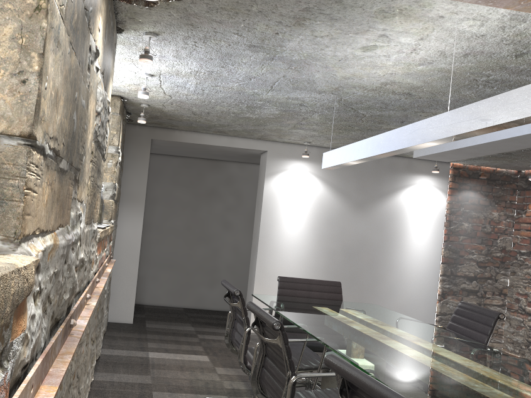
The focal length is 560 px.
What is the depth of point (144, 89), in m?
3.81
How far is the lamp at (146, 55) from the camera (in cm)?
298.9
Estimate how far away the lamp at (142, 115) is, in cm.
488.7
